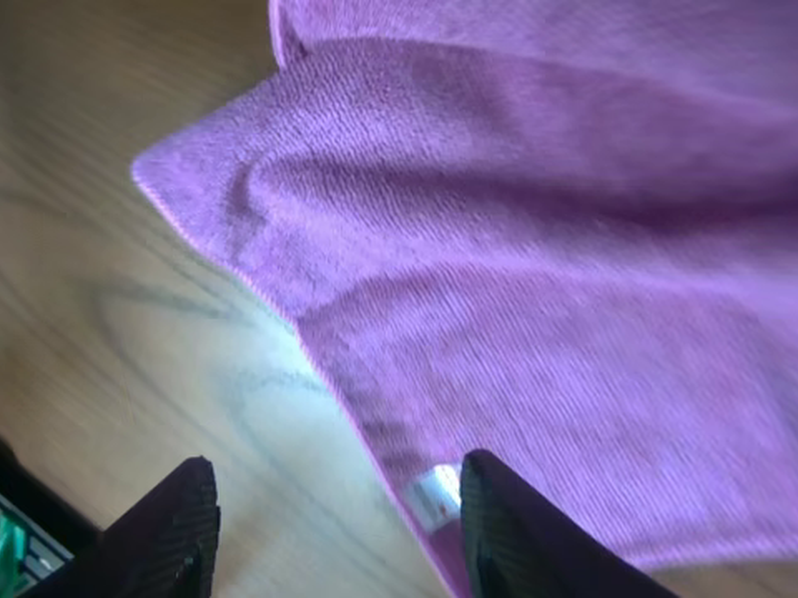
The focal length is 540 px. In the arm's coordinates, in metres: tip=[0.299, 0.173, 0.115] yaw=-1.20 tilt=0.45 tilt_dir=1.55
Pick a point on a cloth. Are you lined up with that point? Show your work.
Cloth: pixel (526, 191)
Going straight down, the gripper lands at: (463, 311)
Gap right in the picture: about 0.020 m
Gap up in the picture: about 0.046 m
Picture right, in the arm's axes = (cos(yaw), sin(yaw)) = (cos(-1.20), sin(-1.20)) = (0.362, -0.932)
Picture up, in the arm's axes = (-sin(yaw), cos(yaw)) = (0.932, 0.362)
Move = gap right * picture right + gap up * picture up = 0.020 * (0.362, -0.932) + 0.046 * (0.932, 0.362) = (0.050, -0.002) m
New position = tip + move = (0.299, 0.173) + (0.050, -0.002) = (0.349, 0.171) m
Length of the move = sqrt(0.050^2 + (-0.002)^2) = 0.050 m
Lined up (within 0.02 m)? 0.050 >= 0.02, so no
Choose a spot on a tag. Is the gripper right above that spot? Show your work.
Tag: pixel (429, 495)
Going straight down, the gripper lands at: (463, 311)
Gap right in the picture: about -0.007 m
Gap up in the picture: about -0.082 m
Picture right, in the arm's axes = (cos(yaw), sin(yaw)) = (cos(-1.20), sin(-1.20)) = (0.362, -0.932)
Picture up, in the arm's axes = (-sin(yaw), cos(yaw)) = (0.932, 0.362)
Move = gap right * picture right + gap up * picture up = -0.007 * (0.362, -0.932) + (-0.082) * (0.932, 0.362) = (-0.079, -0.023) m
New position = tip + move = (0.299, 0.173) + (-0.079, -0.023) = (0.220, 0.150) m
Length of the move = sqrt((-0.079)^2 + (-0.023)^2) = 0.082 m
Lined up (within 0.02 m)? 0.082 >= 0.02, so no
